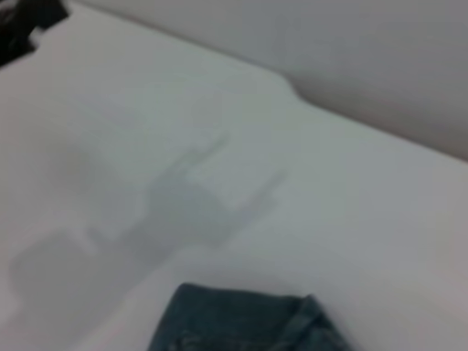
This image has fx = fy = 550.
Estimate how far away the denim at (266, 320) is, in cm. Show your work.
Physical span: about 10.7 cm
Endpoints: (160, 320), (329, 320)
Span in the image = 329 - 160 = 169 px
Distance from the camera = focal length * physical span / span in the image = 550 * 10.7 / 169 = 34.8 cm
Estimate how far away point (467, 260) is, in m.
0.364
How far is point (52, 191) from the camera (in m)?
0.477
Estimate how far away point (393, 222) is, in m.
0.395
